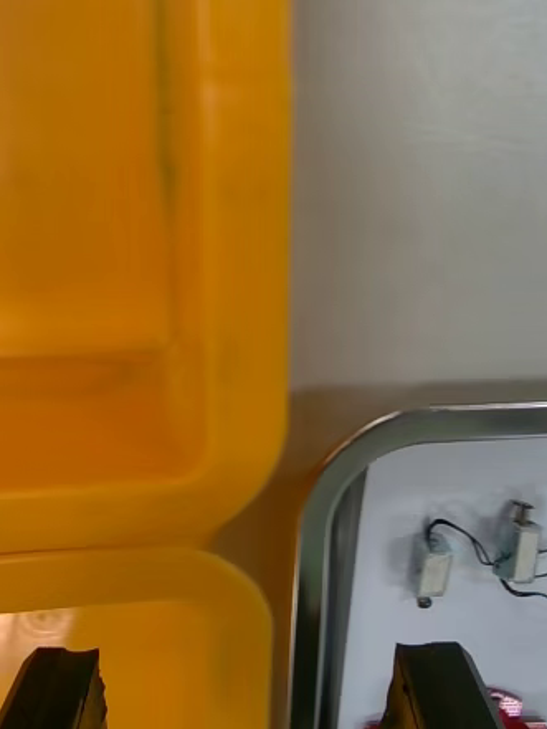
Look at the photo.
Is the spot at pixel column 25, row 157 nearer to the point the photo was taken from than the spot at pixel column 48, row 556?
No.
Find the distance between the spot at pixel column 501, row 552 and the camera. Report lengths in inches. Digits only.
10
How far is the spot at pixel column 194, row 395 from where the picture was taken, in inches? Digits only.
6
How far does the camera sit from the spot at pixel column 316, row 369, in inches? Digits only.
8
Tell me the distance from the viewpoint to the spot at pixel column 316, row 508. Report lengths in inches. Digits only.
7
